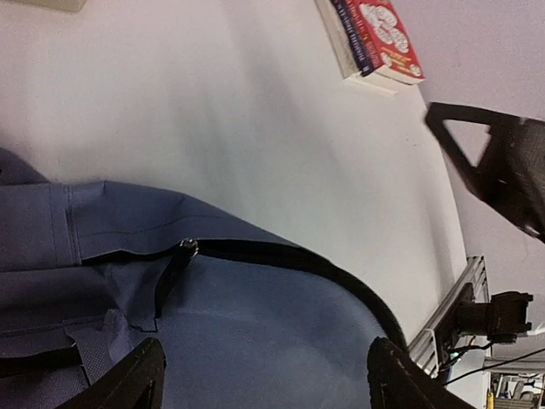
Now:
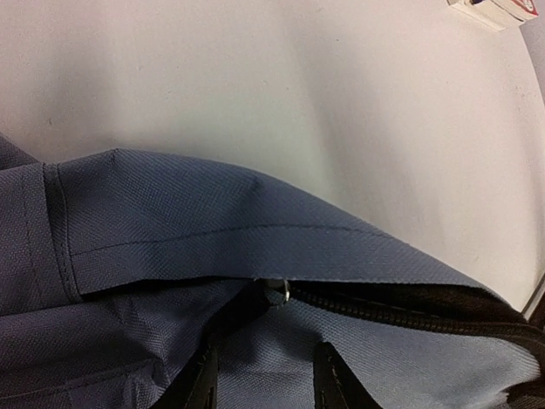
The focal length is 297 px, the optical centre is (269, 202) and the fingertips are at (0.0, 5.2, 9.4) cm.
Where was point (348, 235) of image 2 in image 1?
[224, 220]
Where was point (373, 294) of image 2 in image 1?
[238, 246]
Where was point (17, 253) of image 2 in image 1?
[44, 235]
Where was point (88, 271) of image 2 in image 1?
[87, 246]
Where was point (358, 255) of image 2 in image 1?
[228, 228]
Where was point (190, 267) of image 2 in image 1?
[145, 246]
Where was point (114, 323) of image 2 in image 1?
[100, 280]
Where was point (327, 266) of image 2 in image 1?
[214, 233]
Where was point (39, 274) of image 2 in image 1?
[57, 247]
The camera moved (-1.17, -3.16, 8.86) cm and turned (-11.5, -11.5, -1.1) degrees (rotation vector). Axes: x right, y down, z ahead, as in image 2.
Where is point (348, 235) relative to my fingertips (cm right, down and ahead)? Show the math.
Match in image 1: (224, 220)
Lens distortion: small
Corrected for the turn = (224, 220) rotated by (11.5, 11.5, 1.1) degrees = (284, 160)
Parallax in y = 160 − 235 = -75 px
Pixels from centre = 160 − 202 = -42 px
Depth = (focal length × move down − pixels from centre × move ahead) / parallax = (297 × (-3.16) − (-42) × 8.86) / (-75) = (-938.52 − (-372.12)) / (-75) = -566.4 / (-75) = 7.6 cm
Right of the camera = (x − centre x) × depth / focal length = (348 − 269) × 7.6 / 297 = 2.0 cm
Down from the camera = (y − centre y) × depth / focal length = (235 − 202) × 7.6 / 297 = 0.8 cm
From the fingertips = (right, down, depth) − fingertips = (2.0, 0.8, 7.6) − (0.0, 5.2, 9.4) = (2.0, -4.4, -1.8) cm
Between the fingers? no
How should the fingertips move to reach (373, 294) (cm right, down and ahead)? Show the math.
Match in image 1: (238, 246)
Lens distortion: significant, but it mostly cancels in the depth
Corrected for the turn = (238, 246) rotated by (11.5, 11.5, 1.1) degrees = (298, 186)
Parallax in y = 186 − 294 = -108 px
Pixels from centre = 186 − 202 = -16 px
Depth = (focal length × move down − pixels from centre × move ahead) / parallax = (297 × (-3.16) − (-16) × 8.86) / (-108) = (-938.52 − (-141.76)) / (-108) = -796.76 / (-108) = 7.4 cm
Right of the camera ≈ 2.8 cm
Down from the camera ≈ 2.4 cm
From the fingertips = (right, down, depth) − fingertips = (2.8, 2.4, 7.4) − (0.0, 5.2, 9.4) = (2.8, -2.8, -2.0) cm
Between the fingers? no
